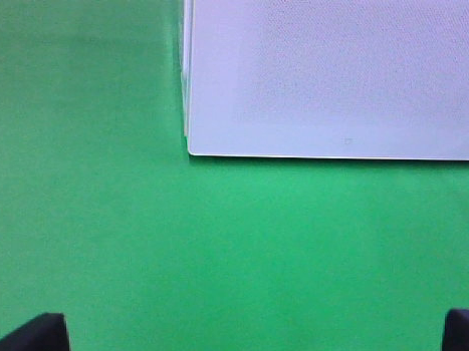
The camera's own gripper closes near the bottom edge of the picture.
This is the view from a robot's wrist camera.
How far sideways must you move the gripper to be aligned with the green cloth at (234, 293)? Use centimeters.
1.6 centimeters left

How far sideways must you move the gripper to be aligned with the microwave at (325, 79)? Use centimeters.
6.6 centimeters right

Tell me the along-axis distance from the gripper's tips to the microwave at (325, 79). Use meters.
0.356 meters

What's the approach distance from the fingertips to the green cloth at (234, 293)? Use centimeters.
25.7 centimeters

